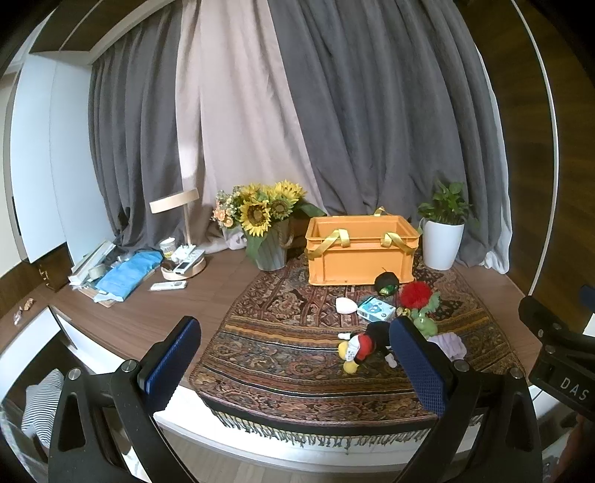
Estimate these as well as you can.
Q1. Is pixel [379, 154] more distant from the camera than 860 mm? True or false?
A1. false

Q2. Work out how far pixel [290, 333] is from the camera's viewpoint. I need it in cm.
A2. Estimated at 46.9 cm.

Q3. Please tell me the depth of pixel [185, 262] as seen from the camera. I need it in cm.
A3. 74.6 cm, roughly.

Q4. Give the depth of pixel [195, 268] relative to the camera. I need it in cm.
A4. Around 75.2 cm.

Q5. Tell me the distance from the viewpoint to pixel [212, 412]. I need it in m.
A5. Approximately 0.333 m.

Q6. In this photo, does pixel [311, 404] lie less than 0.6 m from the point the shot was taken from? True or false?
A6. true

